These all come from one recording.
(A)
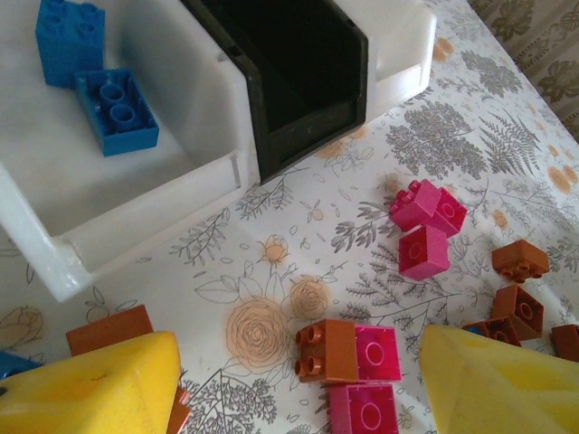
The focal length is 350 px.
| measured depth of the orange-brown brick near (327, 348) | 18.7 cm |
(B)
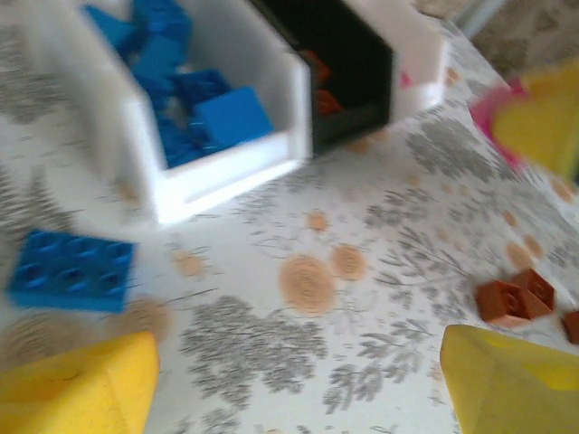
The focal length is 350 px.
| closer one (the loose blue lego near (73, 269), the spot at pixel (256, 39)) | The loose blue lego near (73, 269) |
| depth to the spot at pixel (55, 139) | 21.2 cm |
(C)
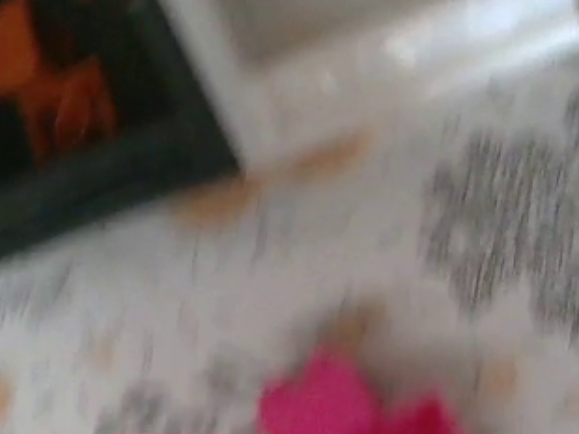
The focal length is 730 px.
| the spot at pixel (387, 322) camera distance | 23.8 cm |
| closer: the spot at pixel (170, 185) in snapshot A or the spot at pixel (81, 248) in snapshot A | The spot at pixel (81, 248) in snapshot A |
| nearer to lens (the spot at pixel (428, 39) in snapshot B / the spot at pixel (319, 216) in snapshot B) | The spot at pixel (319, 216) in snapshot B |
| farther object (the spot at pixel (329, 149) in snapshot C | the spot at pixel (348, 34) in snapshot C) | The spot at pixel (329, 149) in snapshot C |
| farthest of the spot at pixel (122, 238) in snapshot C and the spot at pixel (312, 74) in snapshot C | The spot at pixel (122, 238) in snapshot C |
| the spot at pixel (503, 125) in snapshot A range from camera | 46.2 cm |
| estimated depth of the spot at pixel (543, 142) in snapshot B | 14.8 cm |
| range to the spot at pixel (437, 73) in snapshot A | 45.0 cm |
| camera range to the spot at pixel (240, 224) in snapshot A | 23.4 cm |
